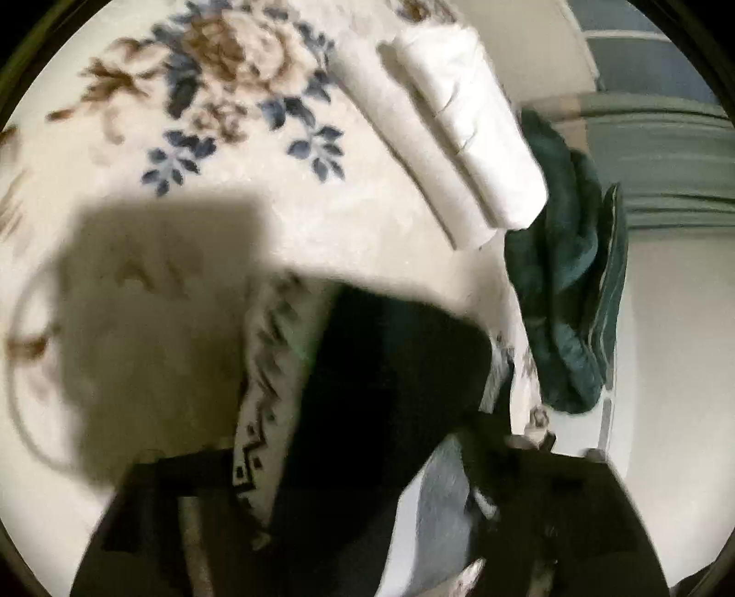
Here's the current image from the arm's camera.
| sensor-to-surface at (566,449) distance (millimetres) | 849 |
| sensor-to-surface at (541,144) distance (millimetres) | 723 |
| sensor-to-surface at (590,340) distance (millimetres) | 512 |
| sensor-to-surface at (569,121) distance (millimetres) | 886 |
